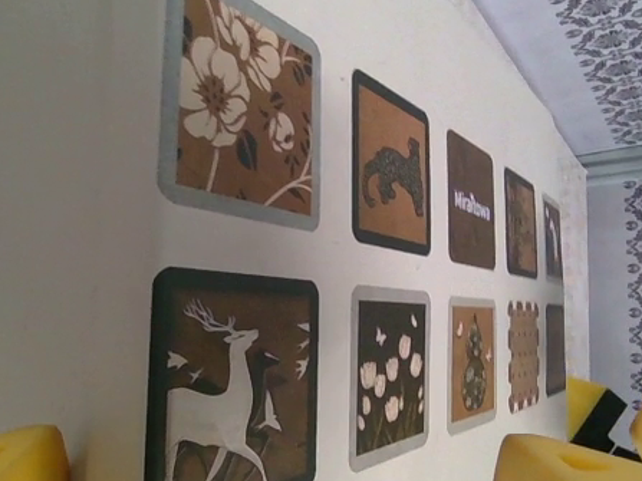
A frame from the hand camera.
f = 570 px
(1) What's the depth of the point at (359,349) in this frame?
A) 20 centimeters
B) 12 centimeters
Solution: B
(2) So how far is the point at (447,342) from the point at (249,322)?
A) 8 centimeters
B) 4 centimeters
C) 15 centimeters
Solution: A
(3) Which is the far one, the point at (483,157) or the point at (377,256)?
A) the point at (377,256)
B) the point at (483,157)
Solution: B
